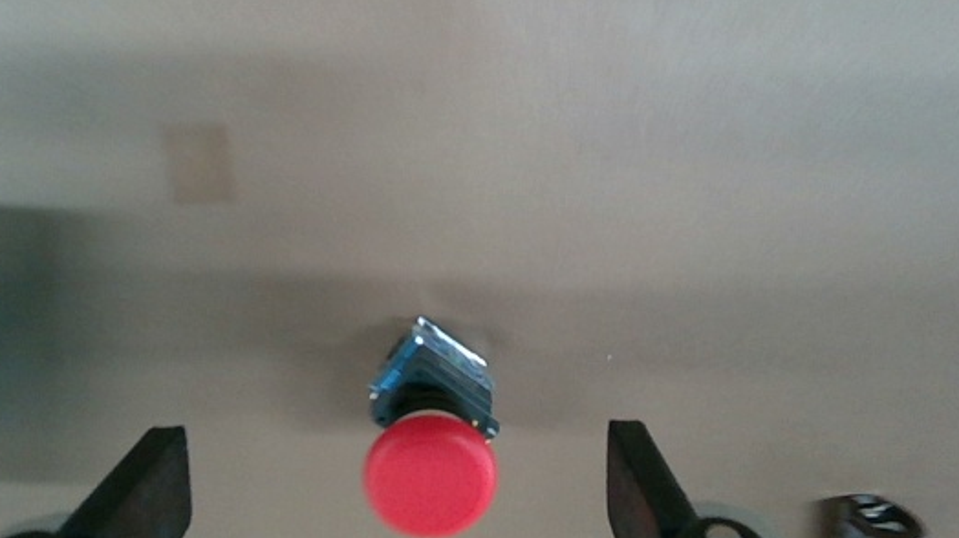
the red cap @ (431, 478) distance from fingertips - 4.3 centimeters
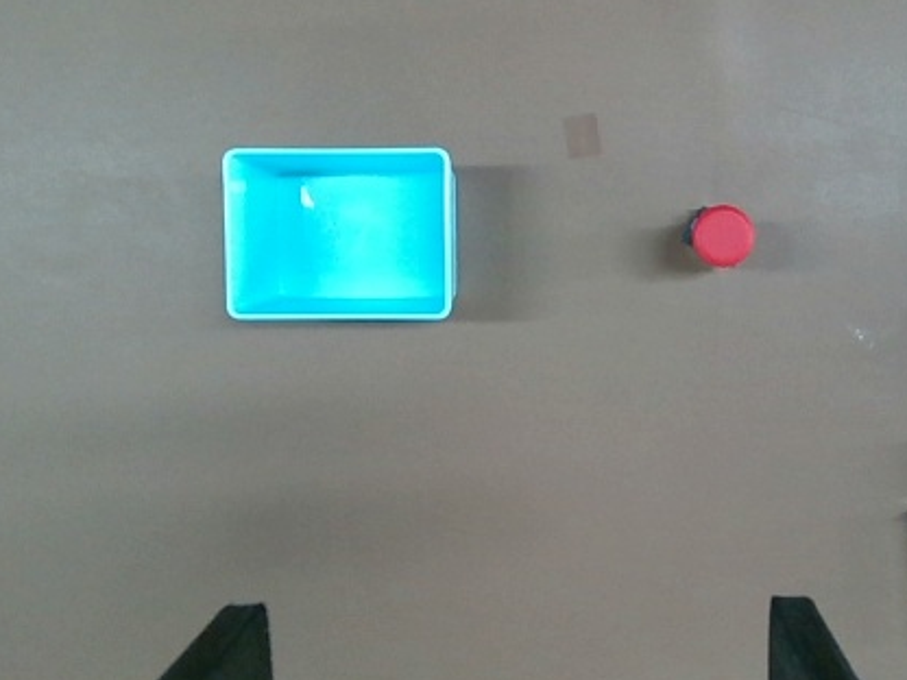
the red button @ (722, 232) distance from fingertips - 39.1 centimeters
